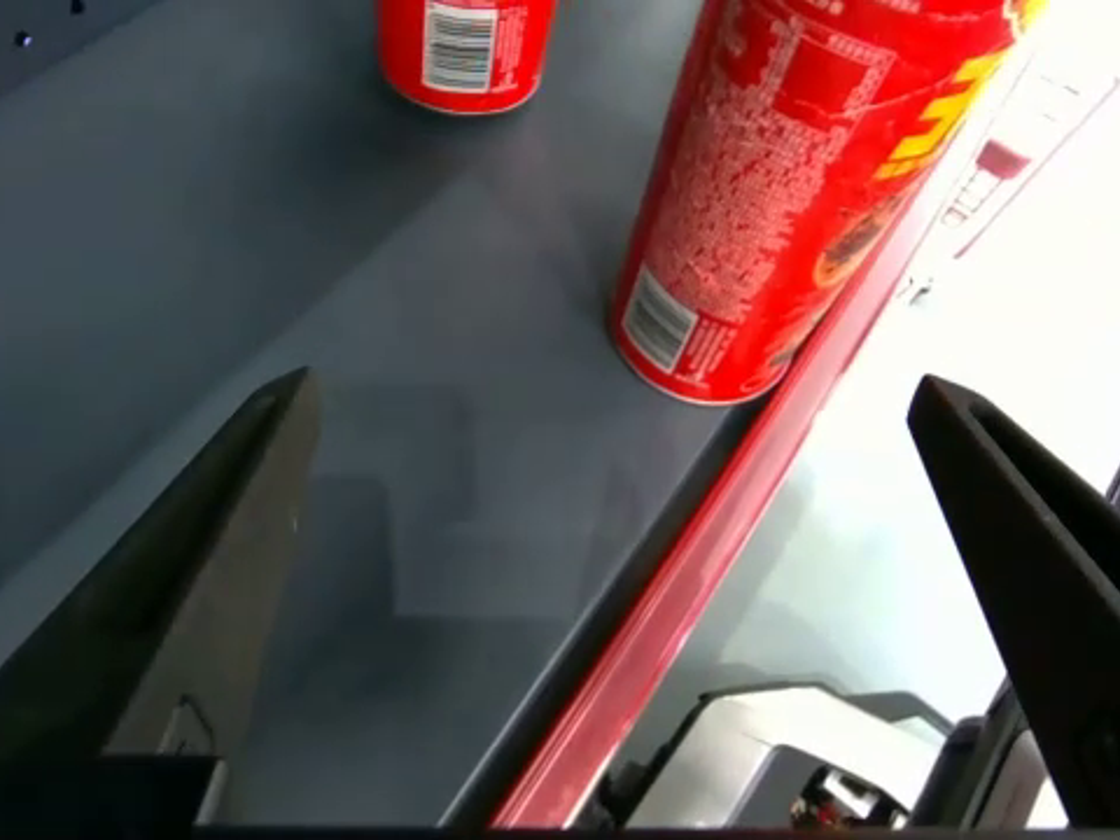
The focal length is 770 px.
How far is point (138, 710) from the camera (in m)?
0.071
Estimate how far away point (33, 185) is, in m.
0.268
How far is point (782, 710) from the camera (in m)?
0.909
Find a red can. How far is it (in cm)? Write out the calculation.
Location: (458, 45)
Edges: (381, 57), (544, 57)
Size in pixels = 544 - 381 = 163 px
Actual size ≈ 6.1 cm
Distance from the camera = focal length · actual size / size in pixels = 770 · 6.1 / 163 = 28.8 cm
